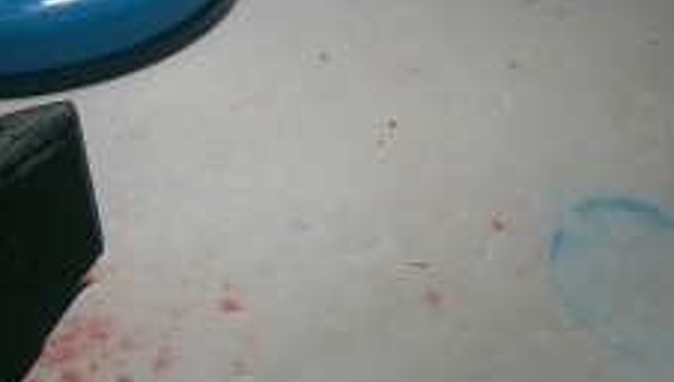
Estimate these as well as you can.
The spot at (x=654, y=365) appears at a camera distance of 0.139 m.
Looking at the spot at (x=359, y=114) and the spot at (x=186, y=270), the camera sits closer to the spot at (x=186, y=270).
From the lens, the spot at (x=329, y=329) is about 0.145 m away.
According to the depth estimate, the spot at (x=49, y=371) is 0.137 m from the camera.
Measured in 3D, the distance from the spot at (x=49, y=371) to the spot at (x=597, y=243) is 0.130 m.
